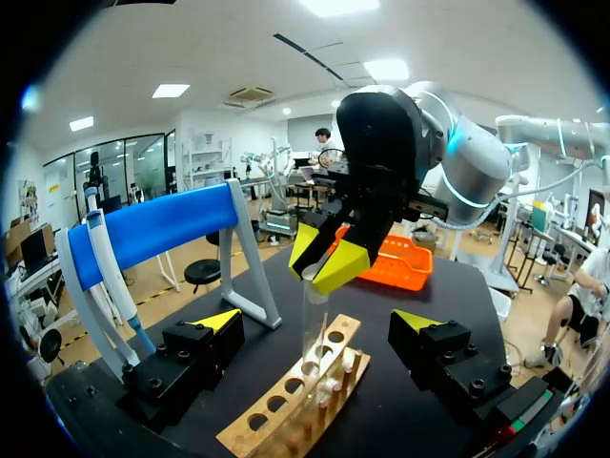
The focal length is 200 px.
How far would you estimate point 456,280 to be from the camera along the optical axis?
1.629 feet

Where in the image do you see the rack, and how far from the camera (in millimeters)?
(291, 405), 149 millimeters

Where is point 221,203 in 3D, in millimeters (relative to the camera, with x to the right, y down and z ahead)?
(-141, -53, 283)

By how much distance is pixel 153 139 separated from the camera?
3.743 m

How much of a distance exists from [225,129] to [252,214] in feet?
7.912

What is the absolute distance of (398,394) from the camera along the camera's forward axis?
0.217 m

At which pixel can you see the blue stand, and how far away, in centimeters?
[167,229], 20.9 centimeters

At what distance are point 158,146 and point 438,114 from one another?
6.312m

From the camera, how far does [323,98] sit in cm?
367.0

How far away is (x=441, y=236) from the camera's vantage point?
2.818m

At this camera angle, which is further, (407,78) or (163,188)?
(163,188)

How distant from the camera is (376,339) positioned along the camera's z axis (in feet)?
1.094

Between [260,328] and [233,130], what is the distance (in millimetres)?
5441

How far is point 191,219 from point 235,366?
242 mm

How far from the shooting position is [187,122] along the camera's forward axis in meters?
3.351

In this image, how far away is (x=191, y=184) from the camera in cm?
374.0

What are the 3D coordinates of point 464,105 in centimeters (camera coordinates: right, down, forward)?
(287.6, -254.8, 242.4)

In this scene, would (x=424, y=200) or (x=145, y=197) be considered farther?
(x=145, y=197)

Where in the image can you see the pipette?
[109, 262]

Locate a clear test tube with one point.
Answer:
[315,319]

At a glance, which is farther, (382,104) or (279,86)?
(279,86)
